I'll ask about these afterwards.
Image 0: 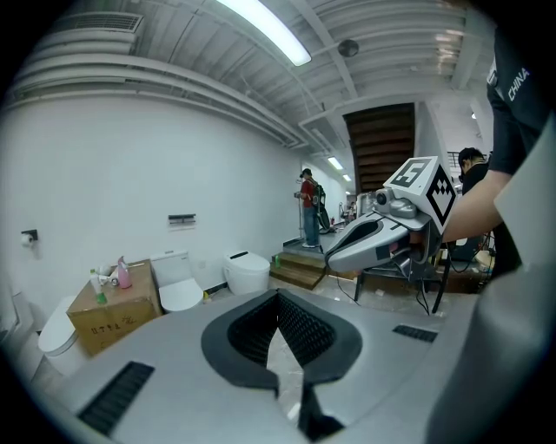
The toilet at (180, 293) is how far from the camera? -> 93 cm.
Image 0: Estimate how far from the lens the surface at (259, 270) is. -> 142 cm.
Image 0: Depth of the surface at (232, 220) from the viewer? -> 189 cm.
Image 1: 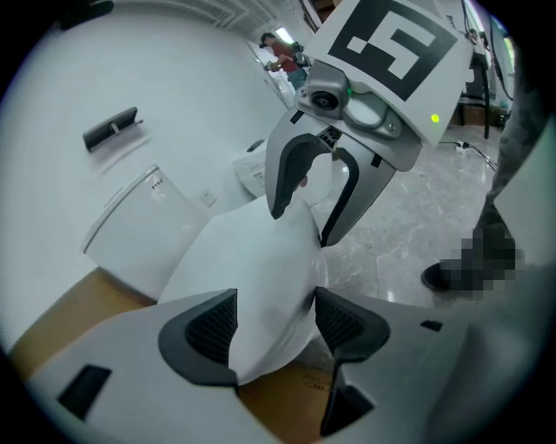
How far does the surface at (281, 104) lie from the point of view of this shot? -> 187 cm.
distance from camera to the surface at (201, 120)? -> 72 cm.
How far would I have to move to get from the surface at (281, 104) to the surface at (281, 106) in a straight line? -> 11 cm.
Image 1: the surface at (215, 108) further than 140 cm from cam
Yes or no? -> No.
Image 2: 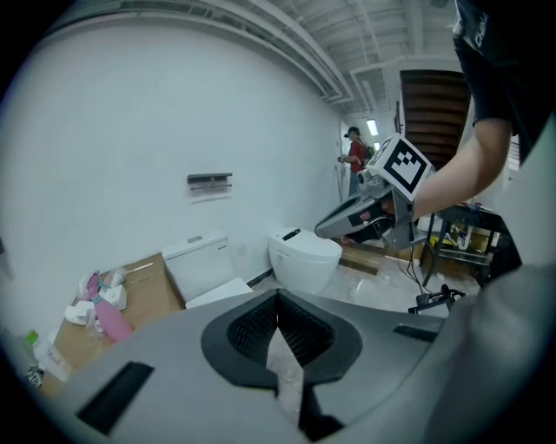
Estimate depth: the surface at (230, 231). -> 103 cm.
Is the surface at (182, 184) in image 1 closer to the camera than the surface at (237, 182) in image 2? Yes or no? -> Yes.
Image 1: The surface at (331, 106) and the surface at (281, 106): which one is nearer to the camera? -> The surface at (331, 106).
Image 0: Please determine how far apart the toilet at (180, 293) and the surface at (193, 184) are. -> 124 cm.
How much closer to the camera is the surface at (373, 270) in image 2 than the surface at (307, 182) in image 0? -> 128 cm.
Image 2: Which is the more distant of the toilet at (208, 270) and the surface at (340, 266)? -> The surface at (340, 266).
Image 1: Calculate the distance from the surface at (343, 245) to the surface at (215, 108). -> 135 cm.
